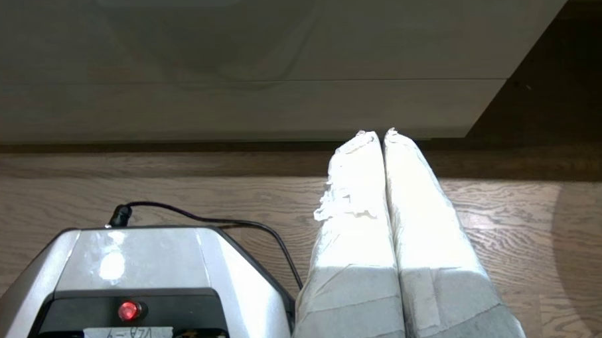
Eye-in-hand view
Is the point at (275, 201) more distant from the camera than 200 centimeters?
No
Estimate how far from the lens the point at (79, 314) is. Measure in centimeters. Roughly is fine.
65 centimeters
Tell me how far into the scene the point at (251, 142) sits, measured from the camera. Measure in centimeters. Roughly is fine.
90 centimeters
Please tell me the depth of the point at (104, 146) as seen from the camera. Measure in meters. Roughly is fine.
1.01 meters
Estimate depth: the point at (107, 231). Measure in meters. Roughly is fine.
0.68 meters
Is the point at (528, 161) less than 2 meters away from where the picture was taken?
Yes
